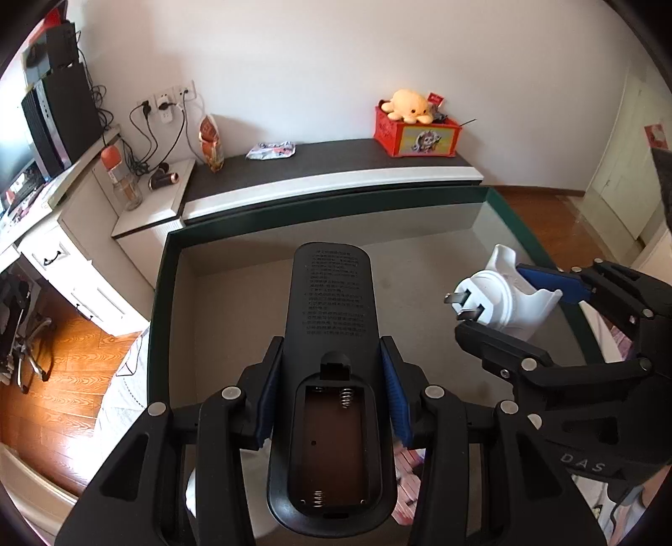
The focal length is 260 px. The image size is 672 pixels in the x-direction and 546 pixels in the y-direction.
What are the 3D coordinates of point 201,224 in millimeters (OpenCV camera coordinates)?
(-92, -37, 165)

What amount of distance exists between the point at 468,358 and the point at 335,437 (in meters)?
0.13

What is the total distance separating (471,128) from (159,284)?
59.84 inches

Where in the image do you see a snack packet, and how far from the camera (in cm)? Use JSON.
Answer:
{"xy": [271, 150], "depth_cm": 93.4}

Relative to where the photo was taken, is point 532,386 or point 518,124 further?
point 518,124

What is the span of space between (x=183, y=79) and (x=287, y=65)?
1.324 ft

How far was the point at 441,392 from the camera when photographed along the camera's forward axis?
0.241 ft

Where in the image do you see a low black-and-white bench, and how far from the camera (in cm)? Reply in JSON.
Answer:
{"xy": [336, 167], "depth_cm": 87.9}

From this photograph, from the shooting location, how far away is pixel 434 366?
16.0cm

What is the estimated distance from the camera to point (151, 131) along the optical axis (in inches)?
29.13

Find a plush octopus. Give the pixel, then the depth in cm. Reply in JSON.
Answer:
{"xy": [407, 106], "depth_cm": 78.6}

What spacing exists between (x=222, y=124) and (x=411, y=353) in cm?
107.6

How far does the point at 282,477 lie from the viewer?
65mm

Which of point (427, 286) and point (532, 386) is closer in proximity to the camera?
point (532, 386)

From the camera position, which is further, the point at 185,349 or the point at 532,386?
the point at 185,349

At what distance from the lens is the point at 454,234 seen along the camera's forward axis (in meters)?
0.23

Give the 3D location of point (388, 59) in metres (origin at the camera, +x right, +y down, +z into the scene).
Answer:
(0.239, -0.892, 0.763)

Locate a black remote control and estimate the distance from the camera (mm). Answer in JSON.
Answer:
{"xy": [330, 318], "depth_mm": 111}

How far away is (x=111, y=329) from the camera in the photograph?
0.84 m

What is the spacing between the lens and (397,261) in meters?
0.21

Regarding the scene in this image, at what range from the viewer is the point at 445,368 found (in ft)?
0.52

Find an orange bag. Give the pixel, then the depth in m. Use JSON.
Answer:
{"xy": [209, 142], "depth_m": 0.800}

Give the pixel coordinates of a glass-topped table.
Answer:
(235, 294)
